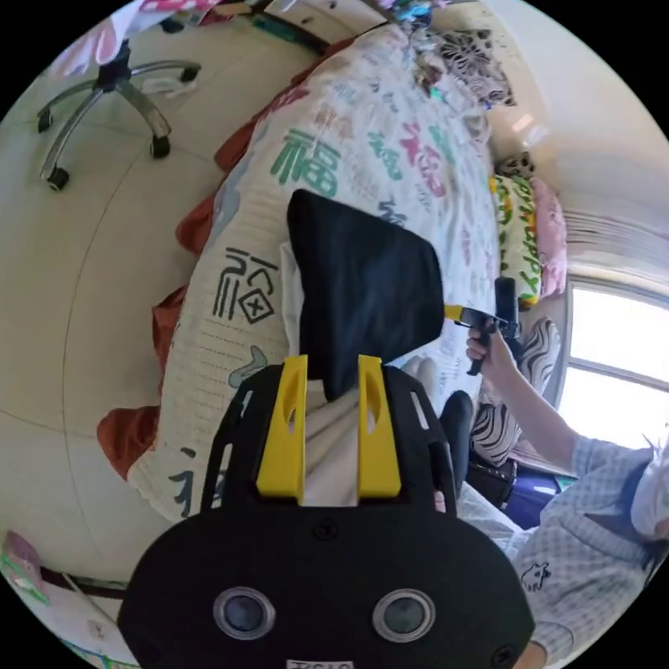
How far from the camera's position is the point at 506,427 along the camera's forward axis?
1157 mm

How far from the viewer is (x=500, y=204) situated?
1.215 metres

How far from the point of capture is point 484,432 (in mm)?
1191

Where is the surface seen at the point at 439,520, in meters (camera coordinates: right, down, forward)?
(0.029, 0.048, 0.043)

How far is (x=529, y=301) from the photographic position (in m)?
1.346

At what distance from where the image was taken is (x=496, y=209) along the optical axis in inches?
47.98

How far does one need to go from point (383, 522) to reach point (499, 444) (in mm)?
1700

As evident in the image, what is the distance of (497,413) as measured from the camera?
119.4 cm

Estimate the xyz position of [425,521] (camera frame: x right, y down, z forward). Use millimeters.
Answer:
(24, 48, 43)

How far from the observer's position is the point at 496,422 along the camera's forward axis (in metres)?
1.178

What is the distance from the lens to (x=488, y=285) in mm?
1137

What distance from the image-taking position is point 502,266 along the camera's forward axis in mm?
1355

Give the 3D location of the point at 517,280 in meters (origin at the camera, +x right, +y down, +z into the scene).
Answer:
(1.325, -0.419, 1.297)
